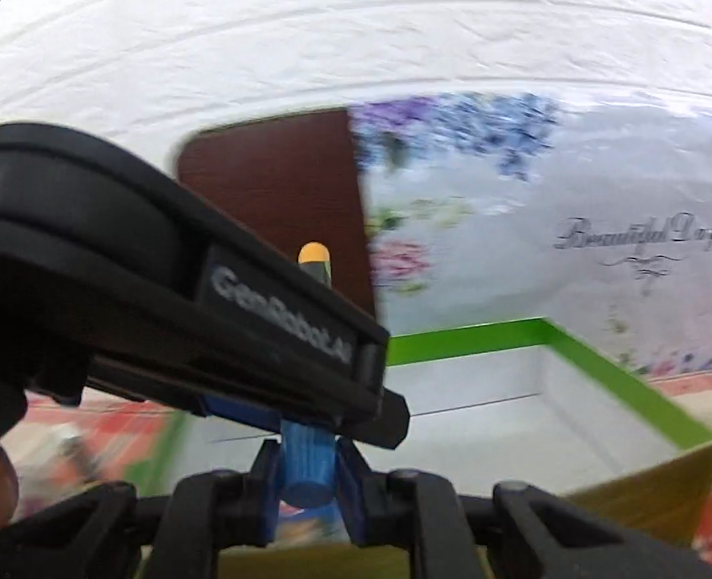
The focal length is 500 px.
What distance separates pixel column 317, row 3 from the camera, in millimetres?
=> The camera is 375 millimetres from pixel column 317, row 3.
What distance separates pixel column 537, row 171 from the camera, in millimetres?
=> The camera is 372 millimetres from pixel column 537, row 171.
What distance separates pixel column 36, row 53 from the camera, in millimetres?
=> The camera is 394 millimetres from pixel column 36, row 53.
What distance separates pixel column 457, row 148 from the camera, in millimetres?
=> The camera is 374 millimetres from pixel column 457, row 148.
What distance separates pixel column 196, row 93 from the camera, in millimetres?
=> The camera is 399 millimetres from pixel column 196, row 93.
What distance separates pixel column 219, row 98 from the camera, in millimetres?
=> The camera is 400 millimetres from pixel column 219, row 98.
